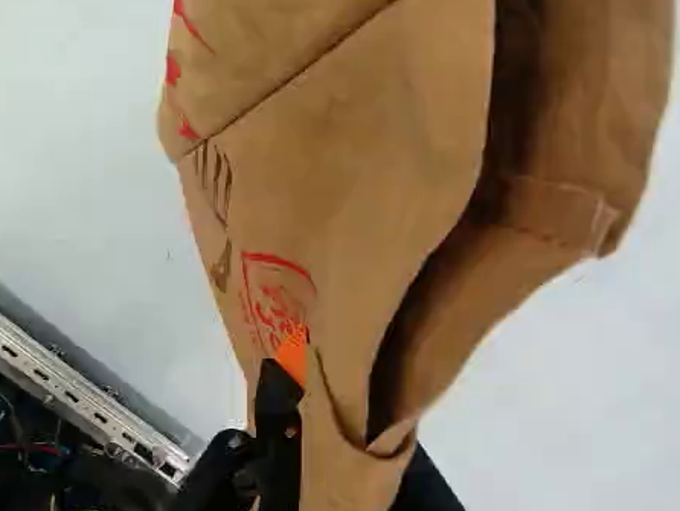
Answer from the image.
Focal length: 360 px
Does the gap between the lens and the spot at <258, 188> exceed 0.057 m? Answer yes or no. Yes.
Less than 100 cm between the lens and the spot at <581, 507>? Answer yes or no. Yes.
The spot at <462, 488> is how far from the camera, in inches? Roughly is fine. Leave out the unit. 27
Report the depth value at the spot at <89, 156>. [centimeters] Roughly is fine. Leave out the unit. 46
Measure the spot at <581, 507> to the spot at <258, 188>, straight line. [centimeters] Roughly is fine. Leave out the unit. 94
